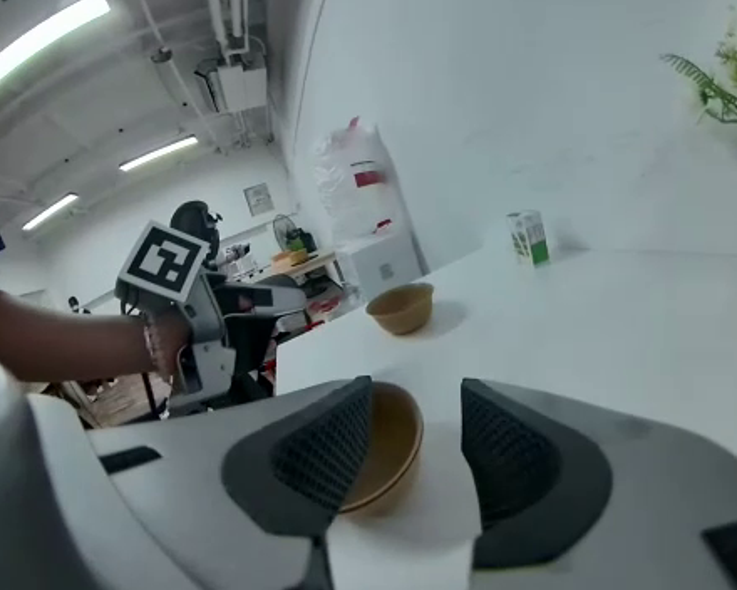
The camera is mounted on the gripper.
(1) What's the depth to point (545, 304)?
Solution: 30.7 centimetres.
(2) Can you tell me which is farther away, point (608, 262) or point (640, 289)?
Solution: Point (608, 262).
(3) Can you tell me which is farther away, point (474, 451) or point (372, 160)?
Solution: Point (372, 160).
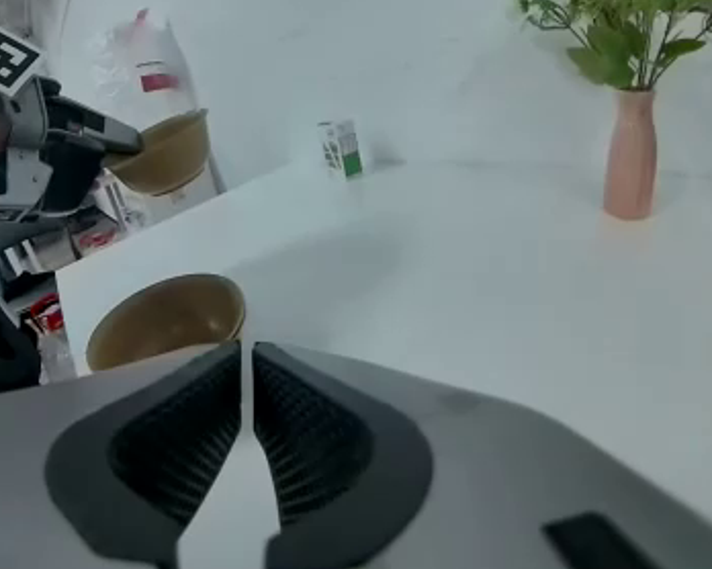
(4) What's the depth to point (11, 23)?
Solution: 139.9 centimetres.
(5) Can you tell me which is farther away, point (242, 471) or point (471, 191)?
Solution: Point (471, 191).
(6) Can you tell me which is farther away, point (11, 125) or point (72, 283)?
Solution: Point (72, 283).
